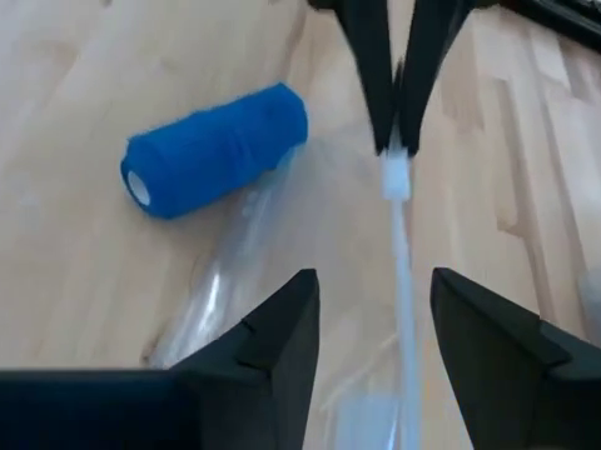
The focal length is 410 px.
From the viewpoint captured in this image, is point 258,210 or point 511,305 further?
point 258,210

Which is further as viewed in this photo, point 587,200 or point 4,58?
point 587,200

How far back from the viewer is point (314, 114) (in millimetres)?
297

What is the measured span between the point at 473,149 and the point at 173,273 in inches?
10.21

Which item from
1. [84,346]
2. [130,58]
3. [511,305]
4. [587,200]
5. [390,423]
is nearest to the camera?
[511,305]

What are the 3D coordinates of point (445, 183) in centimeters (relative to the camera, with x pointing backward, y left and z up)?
(-30.5, -11.3, 3.3)

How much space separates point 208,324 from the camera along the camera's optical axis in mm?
213

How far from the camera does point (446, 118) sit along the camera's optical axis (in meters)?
0.340

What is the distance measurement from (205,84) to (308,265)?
143mm

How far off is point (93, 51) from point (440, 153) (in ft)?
0.836

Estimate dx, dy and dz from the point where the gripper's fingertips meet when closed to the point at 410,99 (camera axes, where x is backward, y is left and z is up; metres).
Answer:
(-0.006, -0.011, 0.054)

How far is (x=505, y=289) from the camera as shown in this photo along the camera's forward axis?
0.278 metres

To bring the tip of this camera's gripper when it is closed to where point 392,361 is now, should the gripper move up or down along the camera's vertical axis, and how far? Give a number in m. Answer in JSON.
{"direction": "down", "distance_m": 0.062}

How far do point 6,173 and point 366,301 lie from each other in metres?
0.204

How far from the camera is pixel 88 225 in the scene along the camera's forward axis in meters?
0.218

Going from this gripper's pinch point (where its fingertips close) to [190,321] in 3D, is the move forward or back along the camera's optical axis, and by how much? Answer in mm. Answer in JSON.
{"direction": "forward", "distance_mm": 103}

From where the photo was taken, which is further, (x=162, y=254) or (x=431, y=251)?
(x=431, y=251)

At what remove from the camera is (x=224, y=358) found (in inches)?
2.44

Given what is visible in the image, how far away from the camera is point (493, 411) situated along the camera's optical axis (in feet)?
0.230

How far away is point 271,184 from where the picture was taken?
0.260 m

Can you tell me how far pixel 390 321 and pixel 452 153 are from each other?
0.160 m

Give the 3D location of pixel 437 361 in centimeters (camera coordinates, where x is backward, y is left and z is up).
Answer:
(-23.9, -8.4, -8.4)

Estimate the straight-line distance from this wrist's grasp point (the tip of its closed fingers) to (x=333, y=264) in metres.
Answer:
0.140

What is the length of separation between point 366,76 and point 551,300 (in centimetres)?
26.0

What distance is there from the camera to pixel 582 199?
348 millimetres

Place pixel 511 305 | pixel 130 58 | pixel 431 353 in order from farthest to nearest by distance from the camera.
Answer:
pixel 130 58 → pixel 431 353 → pixel 511 305

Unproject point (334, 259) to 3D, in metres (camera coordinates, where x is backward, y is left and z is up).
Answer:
(-0.250, -0.022, -0.021)
